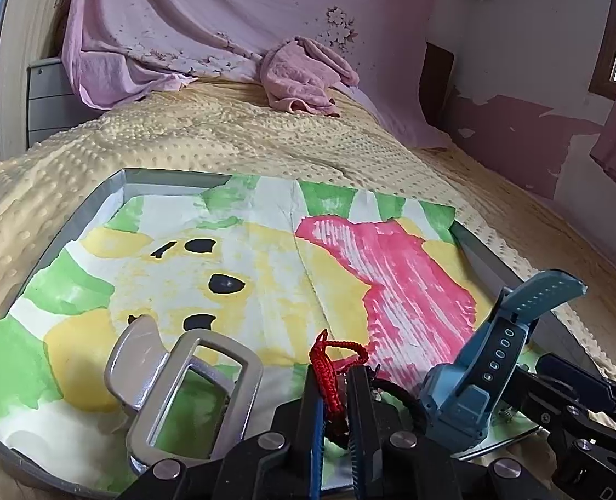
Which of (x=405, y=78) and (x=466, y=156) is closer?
(x=466, y=156)

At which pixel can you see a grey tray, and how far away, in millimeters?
(83, 220), 190 millimeters

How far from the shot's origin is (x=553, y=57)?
36.21 inches

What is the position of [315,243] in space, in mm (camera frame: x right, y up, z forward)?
(6, 5, 279)

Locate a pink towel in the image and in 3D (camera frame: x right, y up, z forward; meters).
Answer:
(302,78), at (-0.026, 0.571, 1.019)

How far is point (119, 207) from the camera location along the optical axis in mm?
246

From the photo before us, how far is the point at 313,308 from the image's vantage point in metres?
0.209

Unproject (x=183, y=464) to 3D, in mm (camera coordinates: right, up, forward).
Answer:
(-31, -50, 65)

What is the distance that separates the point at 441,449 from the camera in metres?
0.067

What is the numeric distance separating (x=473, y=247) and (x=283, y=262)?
0.678 ft

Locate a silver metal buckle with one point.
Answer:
[187, 401]

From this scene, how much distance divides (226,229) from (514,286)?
0.848ft

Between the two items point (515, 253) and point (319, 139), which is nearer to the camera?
point (515, 253)

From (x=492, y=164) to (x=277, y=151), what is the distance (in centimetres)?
117.4

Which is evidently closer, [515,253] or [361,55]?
[515,253]

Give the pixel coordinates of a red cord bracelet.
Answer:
[332,366]

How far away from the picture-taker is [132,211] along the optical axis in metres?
0.247

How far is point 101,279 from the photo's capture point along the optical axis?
17.7 centimetres

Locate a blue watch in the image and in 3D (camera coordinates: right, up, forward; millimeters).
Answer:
[489, 363], at (80, -49, 128)

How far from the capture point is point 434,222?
1.133ft

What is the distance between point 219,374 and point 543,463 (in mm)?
183

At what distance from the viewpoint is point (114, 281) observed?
18.0cm
